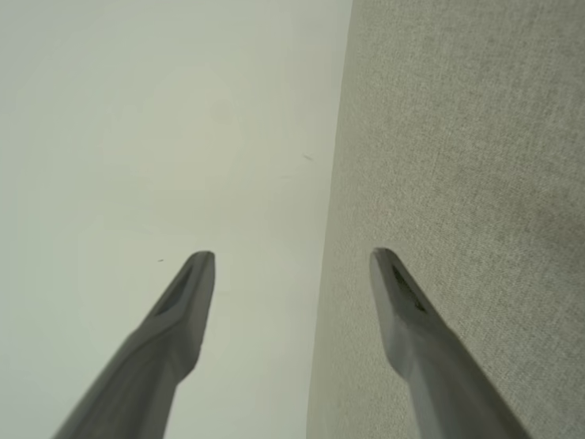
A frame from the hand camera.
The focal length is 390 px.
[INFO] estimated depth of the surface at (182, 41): 54 centimetres
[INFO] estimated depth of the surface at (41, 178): 60 centimetres
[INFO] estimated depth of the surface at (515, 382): 15 centimetres
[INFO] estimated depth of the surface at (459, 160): 18 centimetres
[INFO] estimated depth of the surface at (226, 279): 71 centimetres
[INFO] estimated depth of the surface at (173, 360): 8 centimetres
